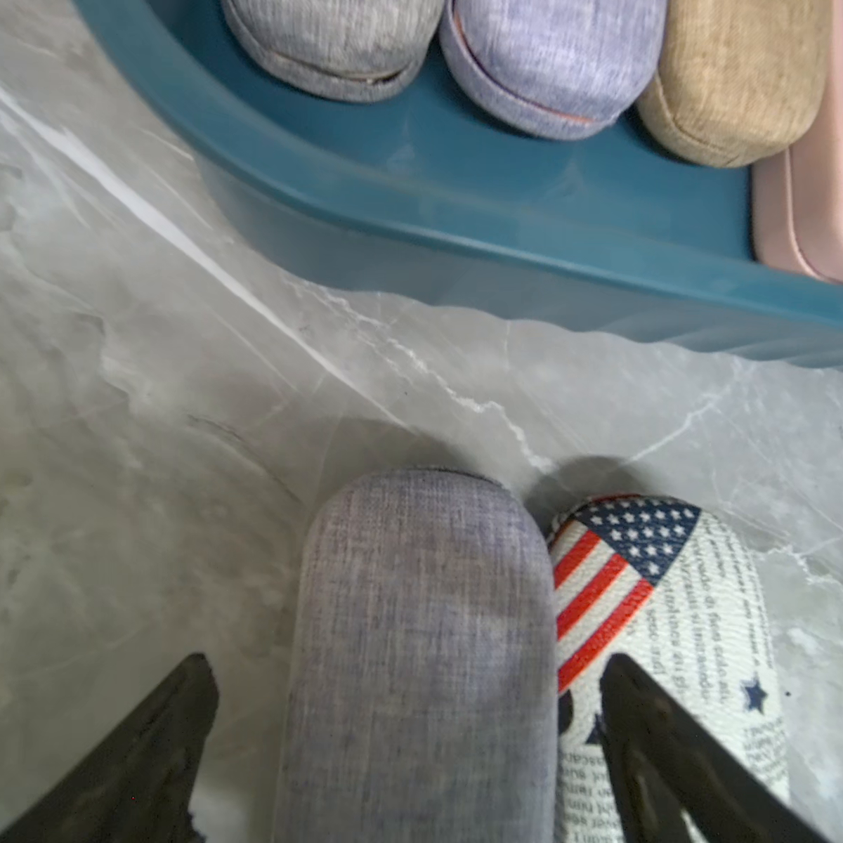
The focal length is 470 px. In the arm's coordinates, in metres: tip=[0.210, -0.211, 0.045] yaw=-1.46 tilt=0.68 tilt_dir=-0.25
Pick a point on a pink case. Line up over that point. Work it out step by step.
Pink case: at (841, 226)
Going straight down, the gripper lands at: (405, 683)
Offset right in the picture ≈ 0.139 m
Offset up in the picture ≈ 0.112 m
Picture right, in the arm's axes = (cos(yaw), sin(yaw)) = (cos(-1.46), sin(-1.46)) = (0.111, -0.994)
Picture up, in the arm's axes = (-sin(yaw), cos(yaw)) = (0.994, 0.111)
Move = offset right × picture right + offset up × picture up = 0.139 × (0.111, -0.994) + 0.112 × (0.994, 0.111) = (0.127, -0.126) m
Target = tip + move = (0.210, -0.211) + (0.127, -0.126) = (0.337, -0.337) m
Length of the move = √(0.127² + (-0.126)²) = 0.179 m
Lined up to begin with (within 0.02 m)? 0.179 ≥ 0.02, so no
